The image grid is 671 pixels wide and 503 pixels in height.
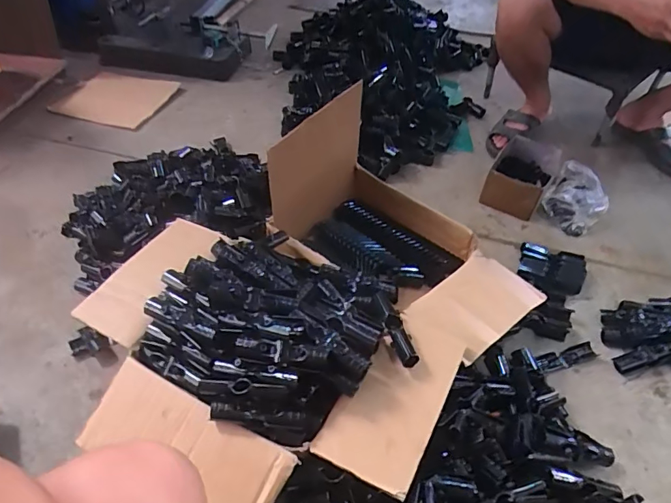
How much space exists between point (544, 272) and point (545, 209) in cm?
20.3

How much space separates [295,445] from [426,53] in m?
1.405

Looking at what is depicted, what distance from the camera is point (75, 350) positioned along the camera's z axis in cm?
85.6

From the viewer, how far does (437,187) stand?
1246 mm

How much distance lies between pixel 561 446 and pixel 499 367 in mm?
148

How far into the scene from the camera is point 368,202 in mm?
1078

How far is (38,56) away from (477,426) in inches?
59.44

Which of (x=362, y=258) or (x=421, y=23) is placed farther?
(x=421, y=23)

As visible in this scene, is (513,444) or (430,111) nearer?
(513,444)

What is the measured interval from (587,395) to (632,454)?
10.9 cm

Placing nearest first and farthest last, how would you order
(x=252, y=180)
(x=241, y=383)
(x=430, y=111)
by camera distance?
1. (x=241, y=383)
2. (x=252, y=180)
3. (x=430, y=111)

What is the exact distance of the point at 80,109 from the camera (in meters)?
1.370

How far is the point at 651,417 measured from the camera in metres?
0.819

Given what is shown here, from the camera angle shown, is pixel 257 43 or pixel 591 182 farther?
pixel 257 43

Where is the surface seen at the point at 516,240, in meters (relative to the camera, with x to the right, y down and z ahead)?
(0.425, -0.027, 1.120)

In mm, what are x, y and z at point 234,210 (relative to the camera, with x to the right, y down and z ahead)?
(-219, -88, 1035)

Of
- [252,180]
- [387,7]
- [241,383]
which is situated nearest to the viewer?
[241,383]

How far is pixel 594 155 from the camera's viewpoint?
1350mm

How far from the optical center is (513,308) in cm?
80.5

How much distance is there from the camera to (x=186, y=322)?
698 mm

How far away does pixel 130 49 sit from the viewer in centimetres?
151.2

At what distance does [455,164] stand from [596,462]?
78.7 cm

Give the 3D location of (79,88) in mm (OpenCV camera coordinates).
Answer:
(-761, -485, 1419)
